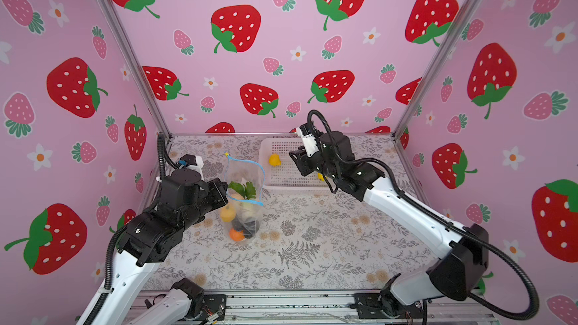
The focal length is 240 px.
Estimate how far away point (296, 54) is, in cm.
95.8
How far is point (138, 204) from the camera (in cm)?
103.3
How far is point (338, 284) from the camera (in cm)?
80.1
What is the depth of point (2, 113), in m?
0.51
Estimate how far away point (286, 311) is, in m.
0.75
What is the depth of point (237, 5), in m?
0.82
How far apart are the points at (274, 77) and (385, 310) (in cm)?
92.1
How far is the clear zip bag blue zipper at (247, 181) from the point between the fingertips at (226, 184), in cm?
18.8
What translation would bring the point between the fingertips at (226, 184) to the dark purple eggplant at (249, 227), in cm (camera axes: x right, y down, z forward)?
5.3, 15.8, 13.7
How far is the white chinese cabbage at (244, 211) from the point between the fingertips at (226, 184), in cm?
24.3
